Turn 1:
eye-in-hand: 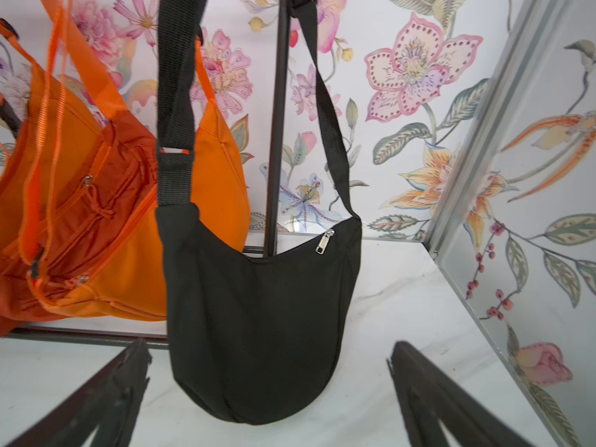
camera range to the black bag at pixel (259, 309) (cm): 28.2
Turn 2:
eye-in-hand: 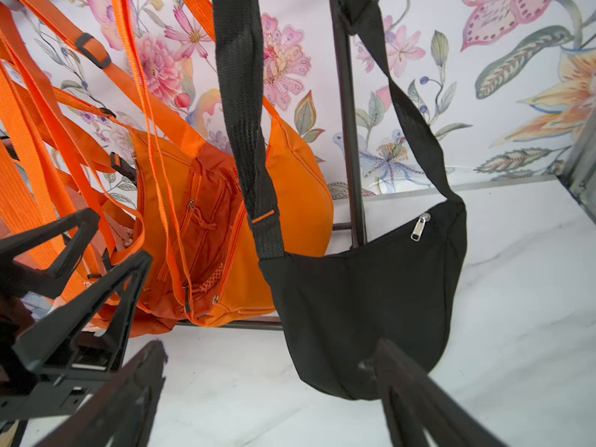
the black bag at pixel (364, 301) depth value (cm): 33.2
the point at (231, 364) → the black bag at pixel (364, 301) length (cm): 23.7
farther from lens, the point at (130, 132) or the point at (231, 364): point at (231, 364)
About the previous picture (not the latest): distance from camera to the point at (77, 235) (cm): 31.7
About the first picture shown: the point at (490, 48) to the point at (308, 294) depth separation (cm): 9.5
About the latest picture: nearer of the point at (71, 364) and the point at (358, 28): point at (71, 364)
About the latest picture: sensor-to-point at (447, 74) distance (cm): 41.6
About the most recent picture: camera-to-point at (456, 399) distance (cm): 32.7
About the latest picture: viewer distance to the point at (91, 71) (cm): 43.3
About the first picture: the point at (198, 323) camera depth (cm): 19.8
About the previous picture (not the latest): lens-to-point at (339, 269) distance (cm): 33.8
